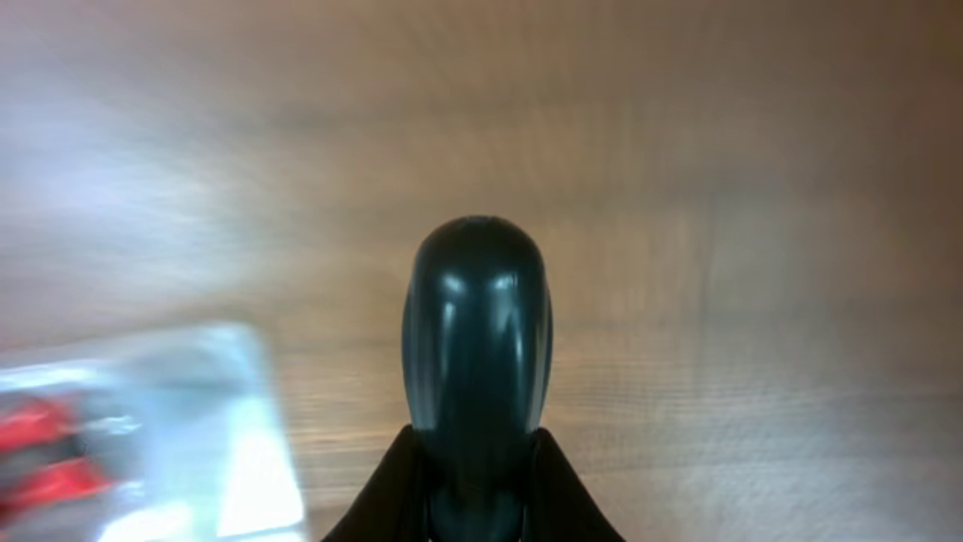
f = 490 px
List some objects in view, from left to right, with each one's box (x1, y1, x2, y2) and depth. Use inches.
clear plastic container: [0, 324, 307, 542]; 7.2 in
red object: [0, 399, 74, 453]; 7.0 in
red object: [0, 458, 110, 524]; 7.3 in

